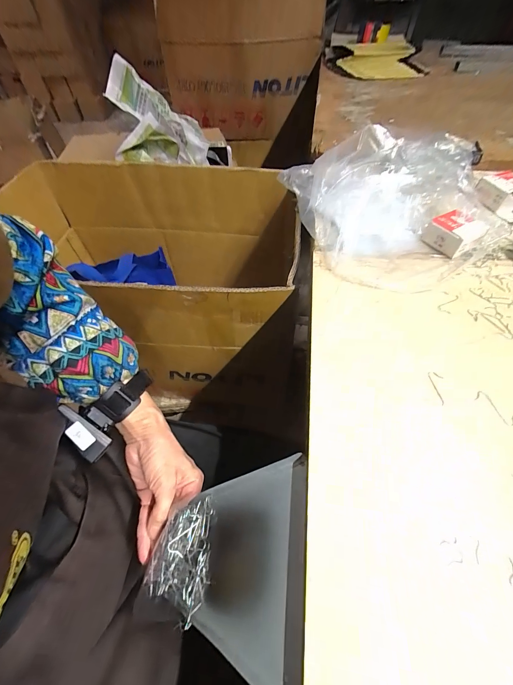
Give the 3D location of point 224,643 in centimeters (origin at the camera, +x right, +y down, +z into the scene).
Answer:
(-2.3, 21.7, 20.9)

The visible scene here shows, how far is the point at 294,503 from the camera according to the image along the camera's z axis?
24.1 cm

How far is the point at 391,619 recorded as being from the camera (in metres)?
0.19

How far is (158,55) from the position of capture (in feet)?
6.62

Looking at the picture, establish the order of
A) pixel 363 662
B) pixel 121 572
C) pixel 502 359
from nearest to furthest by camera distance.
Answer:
1. pixel 363 662
2. pixel 502 359
3. pixel 121 572

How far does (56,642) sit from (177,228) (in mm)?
729

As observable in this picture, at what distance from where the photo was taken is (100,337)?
0.30 meters

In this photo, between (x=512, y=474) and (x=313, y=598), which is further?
(x=512, y=474)

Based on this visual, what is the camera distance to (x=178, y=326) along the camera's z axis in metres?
0.49

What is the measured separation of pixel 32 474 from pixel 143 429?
10.0 centimetres

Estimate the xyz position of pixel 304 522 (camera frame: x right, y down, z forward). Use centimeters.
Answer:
(3.8, 14.3, 23.0)

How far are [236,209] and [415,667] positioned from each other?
0.72 metres

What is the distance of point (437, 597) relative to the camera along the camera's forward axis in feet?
0.63

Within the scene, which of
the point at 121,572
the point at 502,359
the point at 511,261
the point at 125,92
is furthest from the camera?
the point at 125,92

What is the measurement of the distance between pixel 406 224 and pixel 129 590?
1.848 ft

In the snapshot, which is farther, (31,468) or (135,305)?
(135,305)

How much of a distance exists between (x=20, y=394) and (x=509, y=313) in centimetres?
48.3

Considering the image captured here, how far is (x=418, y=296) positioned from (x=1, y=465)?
0.43m

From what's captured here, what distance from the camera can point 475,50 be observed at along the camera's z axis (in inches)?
31.81

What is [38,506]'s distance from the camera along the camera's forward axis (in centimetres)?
26.2

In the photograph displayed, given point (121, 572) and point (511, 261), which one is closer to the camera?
point (121, 572)

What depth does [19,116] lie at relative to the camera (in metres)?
1.31

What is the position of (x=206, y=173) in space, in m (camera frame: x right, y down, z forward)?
(-0.104, -0.352, 0.603)
